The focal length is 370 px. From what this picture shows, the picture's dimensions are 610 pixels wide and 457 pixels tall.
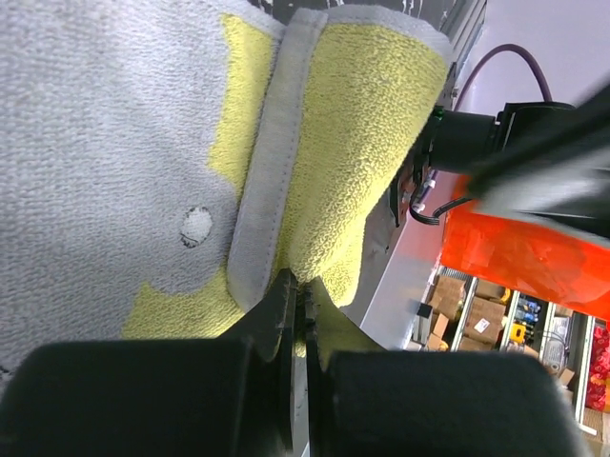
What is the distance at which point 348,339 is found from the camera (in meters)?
0.080

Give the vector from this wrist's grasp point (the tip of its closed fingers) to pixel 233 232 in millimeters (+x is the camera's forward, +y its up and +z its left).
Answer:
(1, 19, 28)

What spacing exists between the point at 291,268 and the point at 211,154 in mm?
49

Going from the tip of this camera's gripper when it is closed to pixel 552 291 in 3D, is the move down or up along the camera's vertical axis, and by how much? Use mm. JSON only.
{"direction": "down", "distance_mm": 103}

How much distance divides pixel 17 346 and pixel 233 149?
8.6 centimetres

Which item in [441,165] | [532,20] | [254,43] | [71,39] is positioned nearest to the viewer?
[71,39]

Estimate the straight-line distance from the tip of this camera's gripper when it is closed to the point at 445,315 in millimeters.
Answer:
3795

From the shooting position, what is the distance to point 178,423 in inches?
1.16

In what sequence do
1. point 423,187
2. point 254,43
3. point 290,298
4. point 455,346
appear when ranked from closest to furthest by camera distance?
1. point 290,298
2. point 254,43
3. point 423,187
4. point 455,346

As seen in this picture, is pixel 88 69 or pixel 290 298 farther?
pixel 290 298

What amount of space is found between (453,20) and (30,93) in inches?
17.76

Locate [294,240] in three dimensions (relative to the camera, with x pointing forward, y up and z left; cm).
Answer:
(13.2, -0.3, 0.4)

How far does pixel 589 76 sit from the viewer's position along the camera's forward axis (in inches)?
21.83

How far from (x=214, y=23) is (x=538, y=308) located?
4087mm

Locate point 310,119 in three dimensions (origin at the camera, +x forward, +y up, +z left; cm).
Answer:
(13.3, 4.0, -0.1)

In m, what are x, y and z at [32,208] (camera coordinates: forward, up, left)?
(0.085, 0.006, 0.063)

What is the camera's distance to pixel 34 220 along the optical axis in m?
0.086

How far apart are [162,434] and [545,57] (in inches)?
28.40

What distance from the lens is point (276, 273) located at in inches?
5.45

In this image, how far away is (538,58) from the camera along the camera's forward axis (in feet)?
1.890

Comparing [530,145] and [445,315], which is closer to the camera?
[530,145]

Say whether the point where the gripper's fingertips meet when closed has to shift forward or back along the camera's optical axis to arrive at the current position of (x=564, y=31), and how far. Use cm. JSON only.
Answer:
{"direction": "forward", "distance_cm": 38.4}

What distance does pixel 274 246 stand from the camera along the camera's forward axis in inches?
5.29

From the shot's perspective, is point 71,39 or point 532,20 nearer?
point 71,39

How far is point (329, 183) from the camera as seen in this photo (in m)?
0.128

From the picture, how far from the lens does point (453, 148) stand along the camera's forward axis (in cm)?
36.7

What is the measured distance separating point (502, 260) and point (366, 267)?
566 millimetres
